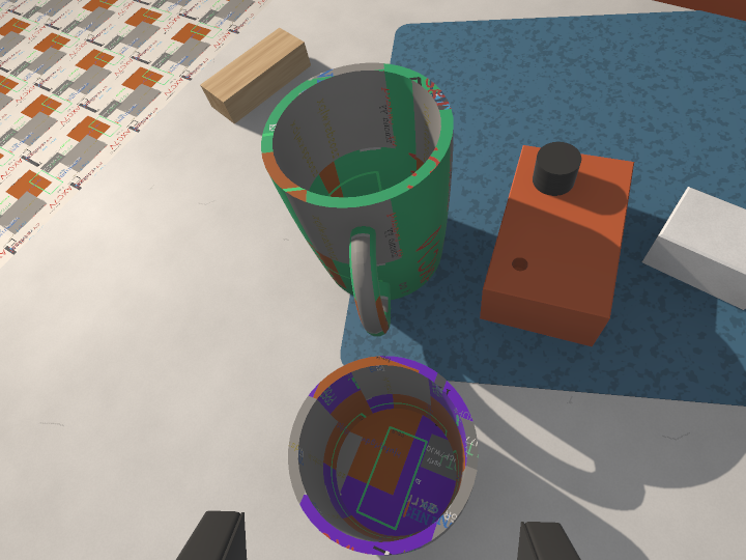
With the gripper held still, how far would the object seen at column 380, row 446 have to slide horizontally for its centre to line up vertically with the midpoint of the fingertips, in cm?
3

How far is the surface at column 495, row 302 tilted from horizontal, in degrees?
90

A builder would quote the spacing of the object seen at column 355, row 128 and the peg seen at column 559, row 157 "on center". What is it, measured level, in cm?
9

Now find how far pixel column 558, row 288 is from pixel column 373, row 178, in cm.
11

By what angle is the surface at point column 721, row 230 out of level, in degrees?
0

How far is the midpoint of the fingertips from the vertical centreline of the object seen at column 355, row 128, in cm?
15

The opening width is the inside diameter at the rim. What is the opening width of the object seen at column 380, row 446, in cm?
6

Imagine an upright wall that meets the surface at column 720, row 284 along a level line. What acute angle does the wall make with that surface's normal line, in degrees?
90

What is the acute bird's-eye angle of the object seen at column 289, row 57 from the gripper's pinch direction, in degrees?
47

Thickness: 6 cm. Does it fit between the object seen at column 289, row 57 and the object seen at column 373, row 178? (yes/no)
Yes.

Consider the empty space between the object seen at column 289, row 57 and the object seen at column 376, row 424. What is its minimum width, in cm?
21

